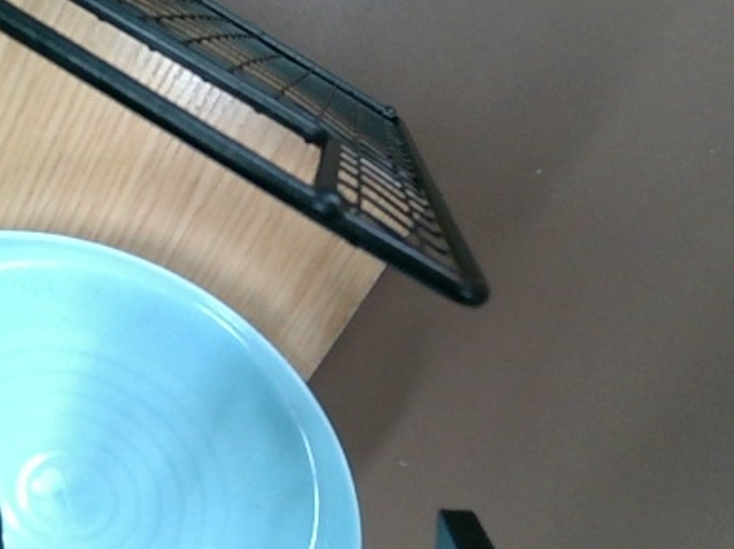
Input: Camera-to-plate at (42, 447) range in m? No need to be exact.
Output: Approx. 0.21 m.
Input: which of point (618, 143) and point (142, 176) does the camera see from farther away
Output: Point (618, 143).
Input: Would you say point (721, 365) or point (273, 458) is farther from the camera?
Output: Point (721, 365).
Input: How far do you reckon point (142, 176) is from the plate at (42, 447) in m? No need to be exact.
Output: Approx. 0.09 m.
Input: I'd like the distance from the camera to point (658, 269). Use m. No need to be exact.
Output: Approx. 0.38 m.
Input: Checking: how far is point (458, 445) from my camera right now in m? No need to be exact.
Output: Approx. 0.40 m.
Input: Tell me the distance from the viewpoint to point (361, 447). Use m. No need to be exact.
Output: Approx. 0.40 m.
